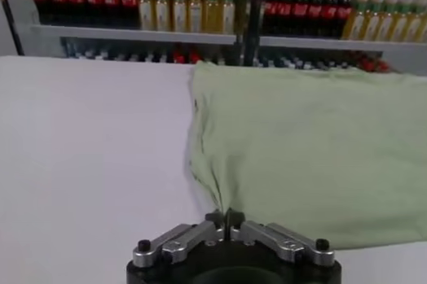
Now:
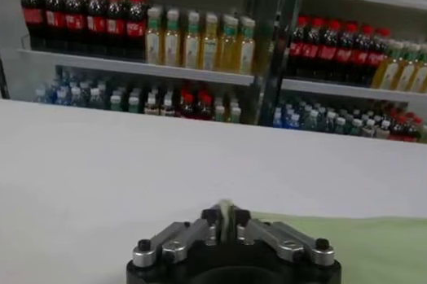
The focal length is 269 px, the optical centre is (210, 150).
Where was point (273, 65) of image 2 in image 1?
[250, 24]
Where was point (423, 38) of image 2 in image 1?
out of view
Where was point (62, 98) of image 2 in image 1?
hidden
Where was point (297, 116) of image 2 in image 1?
hidden
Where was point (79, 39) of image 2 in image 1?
[81, 12]
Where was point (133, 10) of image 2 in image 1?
out of view
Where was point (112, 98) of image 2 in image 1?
hidden
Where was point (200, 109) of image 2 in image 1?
hidden
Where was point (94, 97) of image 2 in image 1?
hidden
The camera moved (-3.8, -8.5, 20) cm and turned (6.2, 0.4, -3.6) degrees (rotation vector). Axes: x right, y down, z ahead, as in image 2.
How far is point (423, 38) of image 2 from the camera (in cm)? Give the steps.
Match in image 1: out of view, so can't triangulate
Depth ≈ 141.7 cm
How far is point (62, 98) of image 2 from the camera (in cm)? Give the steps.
Match in image 1: hidden, so can't triangulate
Depth ≈ 104.0 cm
